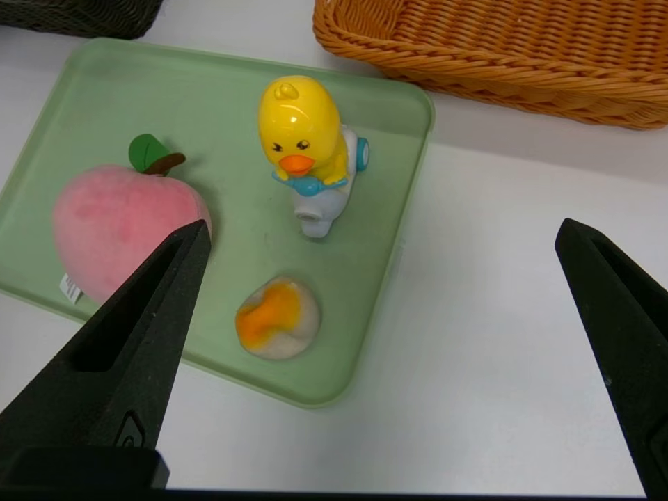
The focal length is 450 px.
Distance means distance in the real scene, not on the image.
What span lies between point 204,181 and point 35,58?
28.2 cm

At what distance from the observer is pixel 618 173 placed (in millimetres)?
331

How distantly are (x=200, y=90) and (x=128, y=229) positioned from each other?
0.19 metres

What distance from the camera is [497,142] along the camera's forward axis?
1.179ft

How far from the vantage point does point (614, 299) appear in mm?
91

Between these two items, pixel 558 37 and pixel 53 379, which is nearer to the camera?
pixel 53 379

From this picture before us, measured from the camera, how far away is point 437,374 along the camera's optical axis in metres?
0.32

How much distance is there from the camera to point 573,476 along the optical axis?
28.2 centimetres

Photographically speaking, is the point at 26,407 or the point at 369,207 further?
the point at 369,207

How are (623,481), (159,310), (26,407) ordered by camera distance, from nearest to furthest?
(26,407)
(159,310)
(623,481)

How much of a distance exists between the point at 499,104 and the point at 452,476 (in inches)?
11.18

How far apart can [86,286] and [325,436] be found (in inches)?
8.10

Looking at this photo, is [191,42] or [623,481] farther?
[191,42]

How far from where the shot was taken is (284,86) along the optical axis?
0.26 m

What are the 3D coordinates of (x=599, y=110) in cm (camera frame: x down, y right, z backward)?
(-10.0, 19.1, -31.9)

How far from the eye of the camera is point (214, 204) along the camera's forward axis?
397mm

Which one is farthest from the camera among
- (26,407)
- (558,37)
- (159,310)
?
(558,37)

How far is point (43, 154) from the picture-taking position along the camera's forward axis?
1.501 ft

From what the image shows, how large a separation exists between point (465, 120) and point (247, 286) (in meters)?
0.23

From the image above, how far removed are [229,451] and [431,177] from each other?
0.857ft

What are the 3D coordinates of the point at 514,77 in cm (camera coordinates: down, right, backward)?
(-10.7, 11.1, -27.6)

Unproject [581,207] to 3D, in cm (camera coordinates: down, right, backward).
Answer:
(-3.2, 18.4, -33.0)

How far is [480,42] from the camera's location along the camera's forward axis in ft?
1.22
